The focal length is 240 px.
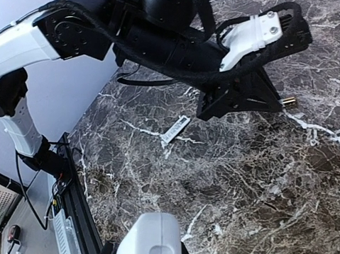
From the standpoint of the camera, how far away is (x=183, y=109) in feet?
1.417

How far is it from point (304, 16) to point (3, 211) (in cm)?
119.4

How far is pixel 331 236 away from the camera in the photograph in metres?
0.178

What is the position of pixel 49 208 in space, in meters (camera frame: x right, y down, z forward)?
(-0.325, 0.224, 0.580)

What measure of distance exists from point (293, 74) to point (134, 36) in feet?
0.739

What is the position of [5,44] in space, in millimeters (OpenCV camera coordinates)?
(-201, -104, 240)

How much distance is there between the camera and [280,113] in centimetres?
29.2

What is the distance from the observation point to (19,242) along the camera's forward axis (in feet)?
1.964

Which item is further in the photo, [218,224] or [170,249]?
[218,224]

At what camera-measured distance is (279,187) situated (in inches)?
9.61

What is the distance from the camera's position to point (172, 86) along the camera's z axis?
0.500 metres

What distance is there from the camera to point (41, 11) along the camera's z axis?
21.9 centimetres

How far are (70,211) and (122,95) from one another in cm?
33.2

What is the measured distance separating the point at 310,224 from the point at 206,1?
22.5cm

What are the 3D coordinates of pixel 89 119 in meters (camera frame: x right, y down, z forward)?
(-0.245, -0.022, 0.716)

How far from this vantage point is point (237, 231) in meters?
0.248

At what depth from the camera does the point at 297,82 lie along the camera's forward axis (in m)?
0.296

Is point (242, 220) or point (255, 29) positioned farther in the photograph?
point (242, 220)

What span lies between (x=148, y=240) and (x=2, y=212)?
1.099 meters

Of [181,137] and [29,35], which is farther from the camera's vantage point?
[181,137]

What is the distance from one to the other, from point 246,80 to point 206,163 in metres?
0.140

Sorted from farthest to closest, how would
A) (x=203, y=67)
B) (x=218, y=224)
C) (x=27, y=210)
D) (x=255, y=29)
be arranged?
(x=27, y=210) → (x=218, y=224) → (x=203, y=67) → (x=255, y=29)

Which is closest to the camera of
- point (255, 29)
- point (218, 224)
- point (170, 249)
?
point (170, 249)
